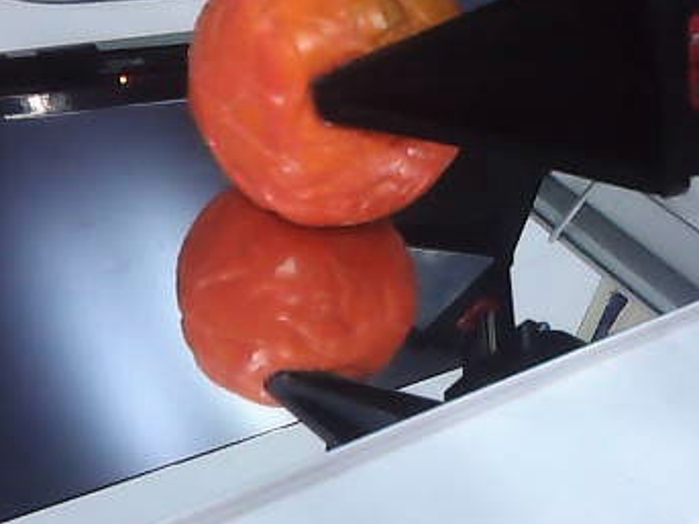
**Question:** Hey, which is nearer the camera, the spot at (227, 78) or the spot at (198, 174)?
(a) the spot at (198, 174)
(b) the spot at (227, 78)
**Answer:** b

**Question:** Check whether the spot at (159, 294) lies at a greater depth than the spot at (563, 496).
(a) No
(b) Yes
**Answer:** b

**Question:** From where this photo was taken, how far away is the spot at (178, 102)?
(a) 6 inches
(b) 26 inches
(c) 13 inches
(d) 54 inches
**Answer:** c

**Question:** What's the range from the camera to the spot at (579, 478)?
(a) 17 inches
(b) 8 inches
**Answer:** b

